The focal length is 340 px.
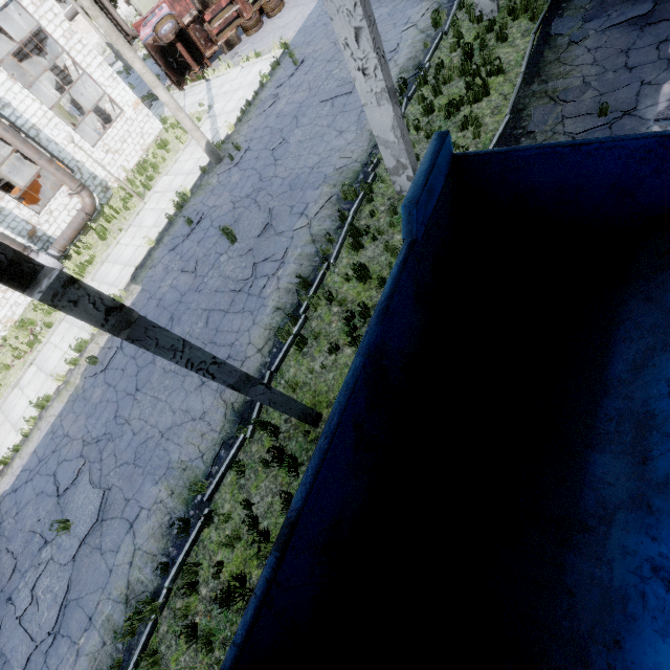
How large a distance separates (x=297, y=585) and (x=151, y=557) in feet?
18.8

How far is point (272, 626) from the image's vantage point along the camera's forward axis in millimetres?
2855

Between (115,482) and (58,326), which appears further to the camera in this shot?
(58,326)

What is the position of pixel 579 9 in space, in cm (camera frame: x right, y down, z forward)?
(625, -831, 856)

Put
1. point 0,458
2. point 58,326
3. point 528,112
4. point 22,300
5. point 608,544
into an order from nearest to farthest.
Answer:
1. point 608,544
2. point 528,112
3. point 0,458
4. point 58,326
5. point 22,300

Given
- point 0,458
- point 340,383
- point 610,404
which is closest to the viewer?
point 610,404

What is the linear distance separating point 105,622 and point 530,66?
15.9 meters

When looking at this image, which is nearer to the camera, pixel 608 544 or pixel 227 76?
pixel 608 544

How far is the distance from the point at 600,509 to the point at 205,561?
256 inches

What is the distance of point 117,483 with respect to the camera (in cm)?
834

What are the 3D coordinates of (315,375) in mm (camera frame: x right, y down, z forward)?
(-413, 860, 7145)

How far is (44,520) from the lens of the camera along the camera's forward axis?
8820 millimetres

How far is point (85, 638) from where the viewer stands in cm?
677

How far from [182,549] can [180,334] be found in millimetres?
5601

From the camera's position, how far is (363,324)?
7129 mm

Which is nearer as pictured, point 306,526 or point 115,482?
point 306,526

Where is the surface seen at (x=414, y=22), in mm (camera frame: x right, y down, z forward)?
(2857, -11296, 12109)

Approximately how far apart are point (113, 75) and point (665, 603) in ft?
84.9

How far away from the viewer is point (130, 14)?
167 ft

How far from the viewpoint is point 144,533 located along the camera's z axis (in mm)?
7277

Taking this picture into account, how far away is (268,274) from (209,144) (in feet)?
26.3

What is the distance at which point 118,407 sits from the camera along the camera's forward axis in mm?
9688

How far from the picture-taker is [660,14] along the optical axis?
7320 millimetres
